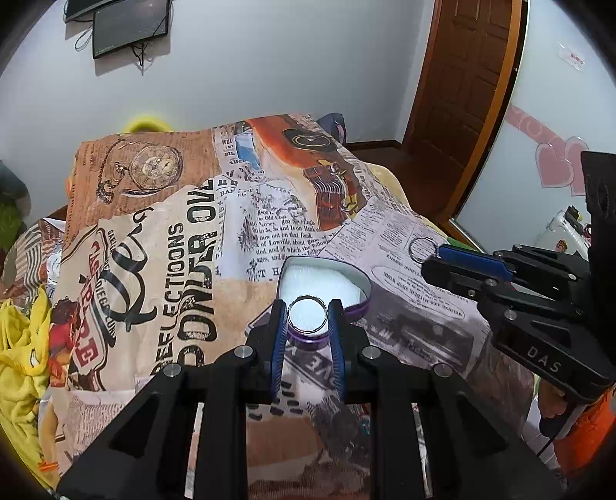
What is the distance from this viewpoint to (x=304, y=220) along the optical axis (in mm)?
340

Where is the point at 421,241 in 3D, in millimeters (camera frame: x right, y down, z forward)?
(174, -10, 336)

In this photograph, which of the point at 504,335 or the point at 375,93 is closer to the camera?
the point at 504,335

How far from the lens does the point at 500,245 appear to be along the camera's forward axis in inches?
37.57

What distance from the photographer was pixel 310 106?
1397mm

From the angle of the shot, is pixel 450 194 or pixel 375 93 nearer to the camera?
pixel 375 93

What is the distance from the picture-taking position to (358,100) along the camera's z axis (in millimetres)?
1535

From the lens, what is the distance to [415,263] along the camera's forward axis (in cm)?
30.1

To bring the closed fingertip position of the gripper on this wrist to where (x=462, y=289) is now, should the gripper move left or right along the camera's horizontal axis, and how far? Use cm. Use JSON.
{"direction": "right", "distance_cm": 8.8}

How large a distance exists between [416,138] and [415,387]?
2.26 meters

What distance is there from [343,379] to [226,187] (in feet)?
1.07

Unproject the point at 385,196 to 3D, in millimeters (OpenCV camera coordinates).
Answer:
(151, -101, 442)

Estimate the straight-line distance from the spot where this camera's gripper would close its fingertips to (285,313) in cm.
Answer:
2.3

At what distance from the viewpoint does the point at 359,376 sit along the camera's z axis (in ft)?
0.23

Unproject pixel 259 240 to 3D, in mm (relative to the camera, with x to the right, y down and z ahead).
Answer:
(-64, -10, 304)

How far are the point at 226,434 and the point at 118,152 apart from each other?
0.60 m

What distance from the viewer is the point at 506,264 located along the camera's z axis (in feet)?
0.38

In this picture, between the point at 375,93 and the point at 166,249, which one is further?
the point at 375,93

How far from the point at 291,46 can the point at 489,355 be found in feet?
5.16

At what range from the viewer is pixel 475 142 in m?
1.34

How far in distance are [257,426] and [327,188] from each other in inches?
14.45

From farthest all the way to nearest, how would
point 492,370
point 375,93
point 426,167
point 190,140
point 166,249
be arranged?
point 426,167 > point 375,93 > point 190,140 > point 166,249 > point 492,370

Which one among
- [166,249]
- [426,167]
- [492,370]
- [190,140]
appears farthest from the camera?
[426,167]

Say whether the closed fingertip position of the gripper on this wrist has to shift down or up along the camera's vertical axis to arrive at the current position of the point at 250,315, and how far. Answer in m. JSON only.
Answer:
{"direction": "down", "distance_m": 0.038}

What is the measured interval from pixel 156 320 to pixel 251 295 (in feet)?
0.36

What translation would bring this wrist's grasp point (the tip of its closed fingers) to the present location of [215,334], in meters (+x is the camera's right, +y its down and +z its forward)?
(-0.087, 0.046, 0.069)

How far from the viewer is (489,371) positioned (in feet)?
0.60
